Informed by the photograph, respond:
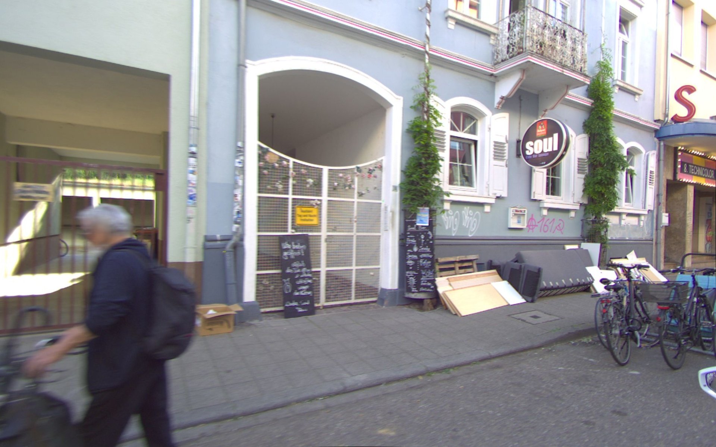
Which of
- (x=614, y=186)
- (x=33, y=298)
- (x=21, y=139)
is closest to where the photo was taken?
(x=33, y=298)

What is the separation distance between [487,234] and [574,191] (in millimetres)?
3307

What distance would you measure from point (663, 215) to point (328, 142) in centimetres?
1070

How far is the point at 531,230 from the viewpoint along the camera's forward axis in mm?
8574

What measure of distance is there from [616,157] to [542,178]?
2184mm

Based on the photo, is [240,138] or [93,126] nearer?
[240,138]

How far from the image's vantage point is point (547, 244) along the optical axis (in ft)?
28.8

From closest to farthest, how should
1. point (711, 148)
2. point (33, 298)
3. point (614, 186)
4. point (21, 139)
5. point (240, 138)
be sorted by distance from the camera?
point (240, 138)
point (33, 298)
point (21, 139)
point (614, 186)
point (711, 148)

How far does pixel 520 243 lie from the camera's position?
27.2ft

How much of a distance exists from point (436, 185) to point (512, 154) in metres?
2.72

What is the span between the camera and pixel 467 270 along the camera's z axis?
7.12 meters

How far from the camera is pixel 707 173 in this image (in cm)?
1339

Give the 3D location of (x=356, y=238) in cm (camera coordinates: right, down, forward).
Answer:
(-9, 26, 783)

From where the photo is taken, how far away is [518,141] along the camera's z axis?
8.07 meters

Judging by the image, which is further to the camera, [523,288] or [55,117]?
[55,117]

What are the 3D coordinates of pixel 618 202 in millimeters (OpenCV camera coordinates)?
(7359, -655, 10488)

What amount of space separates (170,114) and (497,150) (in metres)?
6.24

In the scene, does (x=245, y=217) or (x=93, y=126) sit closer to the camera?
(x=245, y=217)

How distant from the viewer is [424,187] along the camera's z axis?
661cm

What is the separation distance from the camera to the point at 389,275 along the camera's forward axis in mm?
6573

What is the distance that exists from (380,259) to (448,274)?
49.8 inches

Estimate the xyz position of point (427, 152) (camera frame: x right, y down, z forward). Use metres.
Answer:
(1.22, -1.28, 6.69)

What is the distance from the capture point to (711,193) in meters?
15.0
